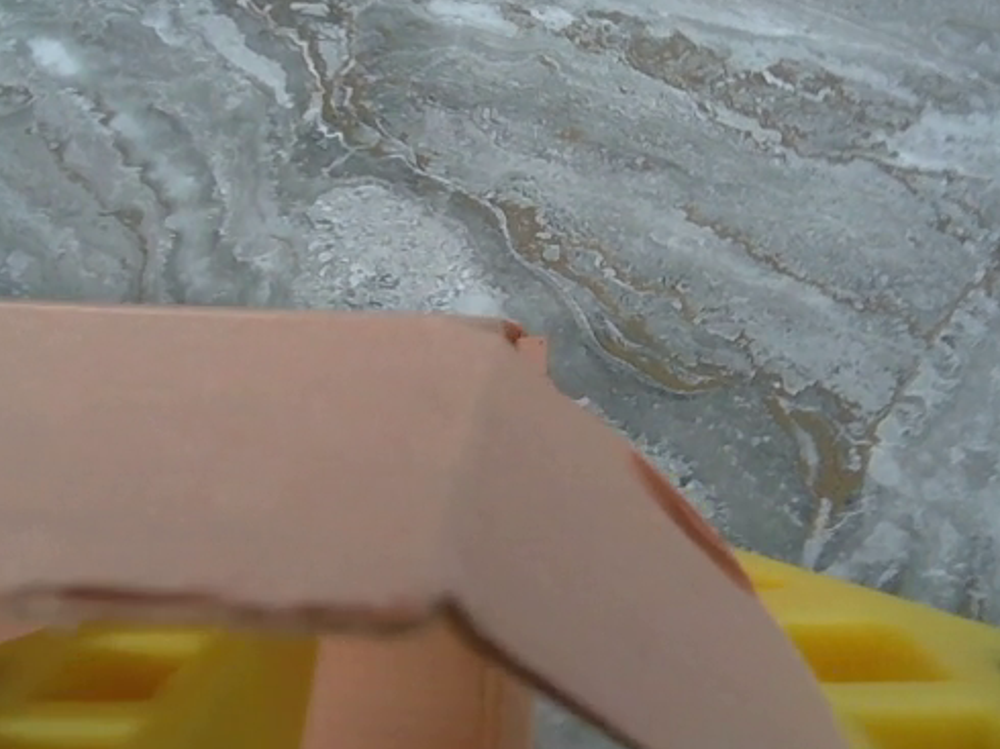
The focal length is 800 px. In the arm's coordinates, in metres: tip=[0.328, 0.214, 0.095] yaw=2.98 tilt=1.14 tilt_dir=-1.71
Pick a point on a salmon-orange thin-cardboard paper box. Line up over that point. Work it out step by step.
Salmon-orange thin-cardboard paper box: pixel (384, 484)
Where the gripper would land: (511, 728)
Gap right in the image ≈ -0.002 m
Gap up in the image ≈ -0.012 m (as if seen from straight overhead; perspective puts the point's pixel above the landing spot)
Image right, in the arm's axes = (cos(yaw), sin(yaw)) = (cos(2.98), sin(2.98)) = (-0.987, 0.161)
Image up, in the arm's axes = (-sin(yaw), cos(yaw)) = (-0.161, -0.987)
Move = gap right × image right + gap up × image up = -0.002 × (-0.987, 0.161) + (-0.012) × (-0.161, -0.987) = (0.004, 0.012) m
Target = tip + move = (0.328, 0.214) + (0.004, 0.012) = (0.332, 0.226) m
Length of the move = √(0.004² + 0.012²) = 0.013 m
Already lined up (within 0.02 m)? 0.013 < 0.02, so yes
